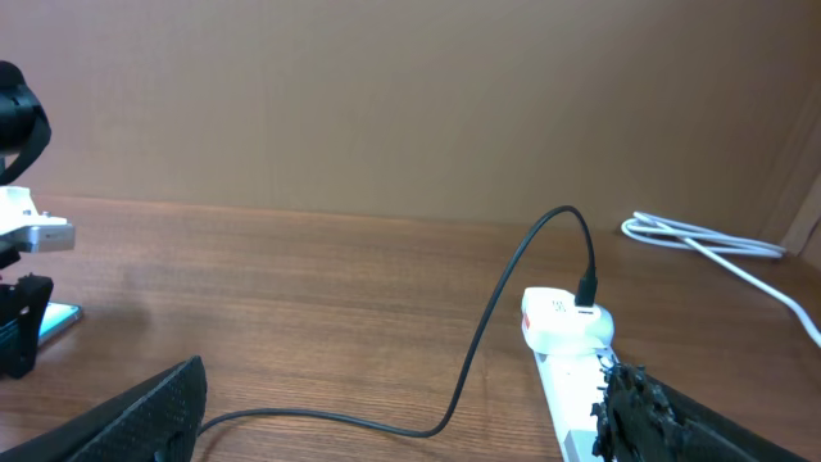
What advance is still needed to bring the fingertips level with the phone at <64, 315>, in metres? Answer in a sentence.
The approach depth from the fingertips to the phone at <64, 315> is about 0.236 m.
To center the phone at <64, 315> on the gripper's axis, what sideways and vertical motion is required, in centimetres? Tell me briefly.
Move the gripper 31.5 cm left and 15.6 cm down.
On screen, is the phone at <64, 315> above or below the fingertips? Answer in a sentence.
The phone at <64, 315> appears above the fingertips in the photo.
